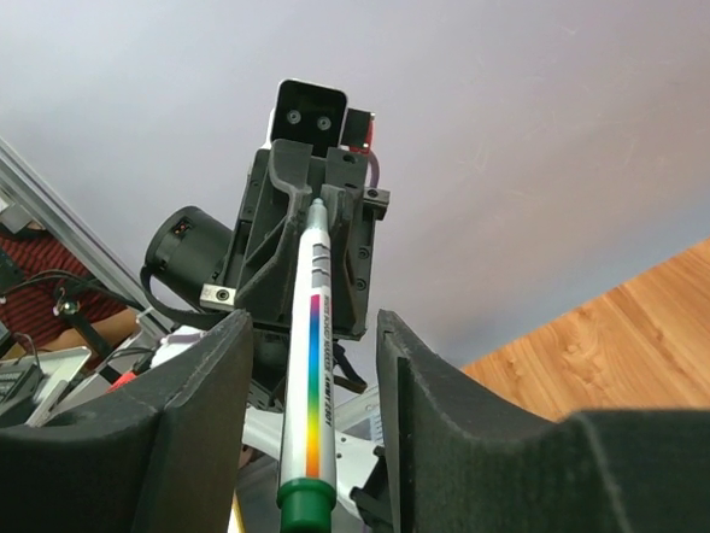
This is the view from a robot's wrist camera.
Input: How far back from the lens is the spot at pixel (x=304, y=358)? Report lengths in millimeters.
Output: Approximately 115 millimeters.
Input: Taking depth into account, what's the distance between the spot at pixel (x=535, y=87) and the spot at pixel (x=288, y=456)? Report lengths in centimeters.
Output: They're about 63.5 centimeters apart.
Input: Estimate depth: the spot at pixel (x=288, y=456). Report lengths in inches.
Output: About 3.8 inches.
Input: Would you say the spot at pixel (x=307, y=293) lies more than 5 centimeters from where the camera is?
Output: yep
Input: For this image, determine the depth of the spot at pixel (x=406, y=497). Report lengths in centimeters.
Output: About 9.0 centimeters from the camera.
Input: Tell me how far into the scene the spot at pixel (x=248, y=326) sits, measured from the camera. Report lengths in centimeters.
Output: Approximately 13.6 centimeters.
